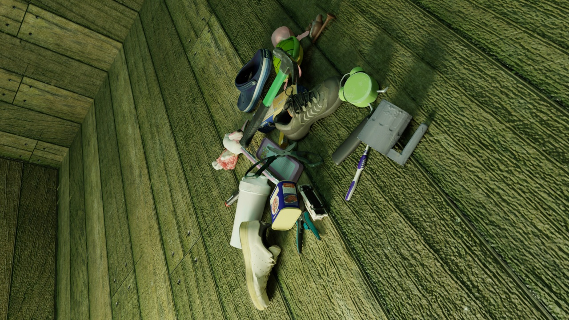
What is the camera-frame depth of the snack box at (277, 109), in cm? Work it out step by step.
Opposite edges: (298, 84), (259, 131)
True span across the line of sight ~ 18.6 cm
Span in pixels = sqrt((298 - 259)**2 + (131 - 84)**2) = 61 px
Focal length ~ 410 px
Distance = focal length * true span / span in pixels = 410 * 18.6 / 61 = 125.0 cm
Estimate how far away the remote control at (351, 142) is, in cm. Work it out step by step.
Opposite edges: (370, 115), (331, 158)
True span across the line of sight ~ 14.7 cm
Span in pixels = sqrt((370 - 331)**2 + (158 - 115)**2) = 58 px
Distance = focal length * true span / span in pixels = 410 * 14.7 / 58 = 103.9 cm
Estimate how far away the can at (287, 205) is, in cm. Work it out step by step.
Opposite edges: (284, 181), (287, 230)
True span across the line of sight ~ 13.4 cm
Span in pixels = sqrt((287 - 284)**2 + (230 - 181)**2) = 49 px
Distance = focal length * true span / span in pixels = 410 * 13.4 / 49 = 112.1 cm
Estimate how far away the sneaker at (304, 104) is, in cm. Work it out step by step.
Opposite edges: (278, 130), (338, 79)
True span across the line of sight ~ 21.5 cm
Span in pixels = sqrt((338 - 278)**2 + (130 - 79)**2) = 79 px
Distance = focal length * true span / span in pixels = 410 * 21.5 / 79 = 111.6 cm
